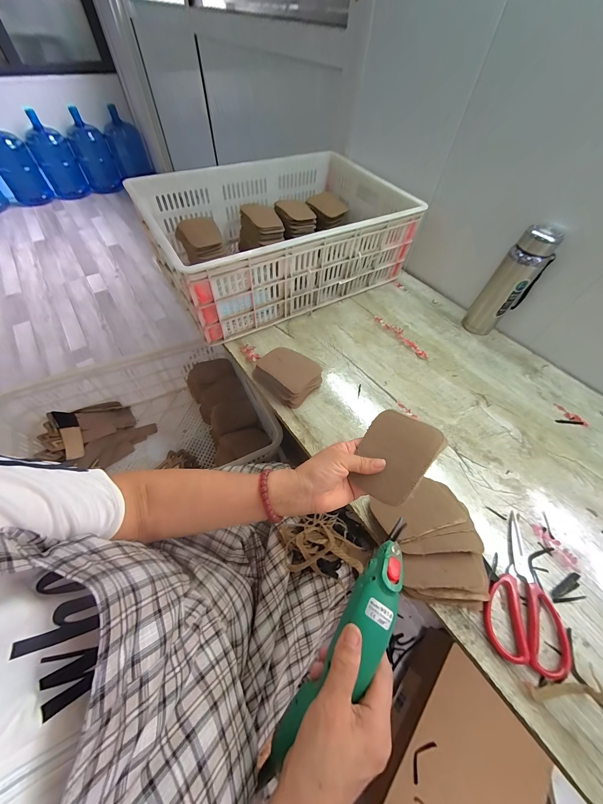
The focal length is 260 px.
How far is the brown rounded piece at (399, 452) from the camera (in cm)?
33.5
